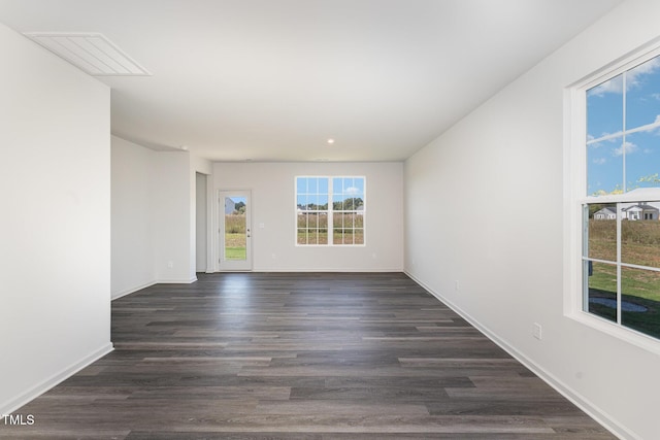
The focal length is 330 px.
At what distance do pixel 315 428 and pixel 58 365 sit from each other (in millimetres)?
2154

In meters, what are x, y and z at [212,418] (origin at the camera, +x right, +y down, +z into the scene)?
(-0.77, 1.30, 2.13)

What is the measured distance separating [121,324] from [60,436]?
2253mm

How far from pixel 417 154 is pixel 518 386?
4819mm

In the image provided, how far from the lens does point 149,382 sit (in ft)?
8.53

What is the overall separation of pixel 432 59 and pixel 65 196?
10.5ft

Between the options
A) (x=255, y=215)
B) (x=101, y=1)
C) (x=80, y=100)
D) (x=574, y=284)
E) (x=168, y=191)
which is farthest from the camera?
(x=255, y=215)

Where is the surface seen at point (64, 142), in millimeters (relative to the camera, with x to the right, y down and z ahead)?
(-2159, -629, 2645)

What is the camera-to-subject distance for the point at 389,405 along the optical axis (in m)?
2.28

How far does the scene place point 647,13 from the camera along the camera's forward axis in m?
1.80

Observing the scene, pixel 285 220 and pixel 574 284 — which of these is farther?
pixel 285 220

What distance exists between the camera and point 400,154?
6.76 m

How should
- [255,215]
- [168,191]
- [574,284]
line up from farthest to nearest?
[255,215], [168,191], [574,284]

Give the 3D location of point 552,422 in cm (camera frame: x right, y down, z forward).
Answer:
(142, 130, 208)

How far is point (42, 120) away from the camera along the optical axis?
246 centimetres

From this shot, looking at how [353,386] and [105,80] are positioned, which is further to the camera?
[105,80]

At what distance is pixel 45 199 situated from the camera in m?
2.47

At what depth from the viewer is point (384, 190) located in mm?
7793

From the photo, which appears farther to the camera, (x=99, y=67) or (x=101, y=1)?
(x=99, y=67)

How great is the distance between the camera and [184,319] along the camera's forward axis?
420cm

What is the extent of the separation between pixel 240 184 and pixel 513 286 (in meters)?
6.17

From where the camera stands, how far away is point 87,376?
269 cm

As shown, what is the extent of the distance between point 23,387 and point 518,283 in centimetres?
403
